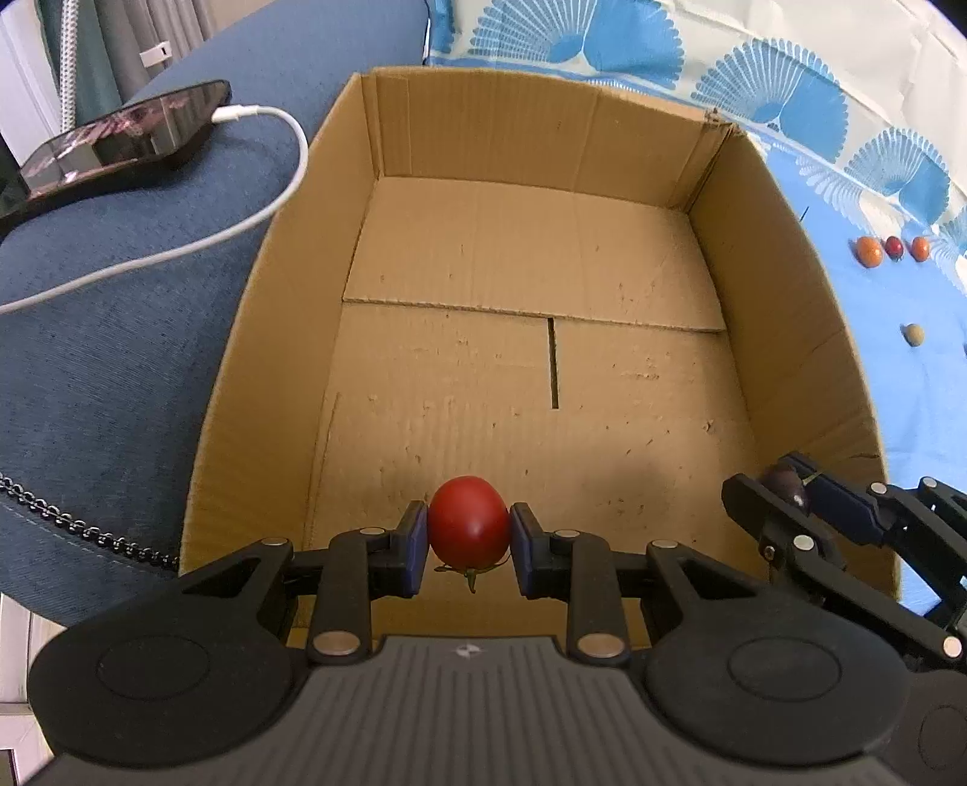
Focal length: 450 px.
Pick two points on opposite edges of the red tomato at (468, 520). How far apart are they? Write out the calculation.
True span ≈ 3.1 cm
Endpoints: (467, 475), (470, 569)
Apparent span = √((470 − 467)² + (569 − 475)²) = 94 px
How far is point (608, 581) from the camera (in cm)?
7.8
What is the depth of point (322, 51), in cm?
24.3
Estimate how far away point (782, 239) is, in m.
0.218
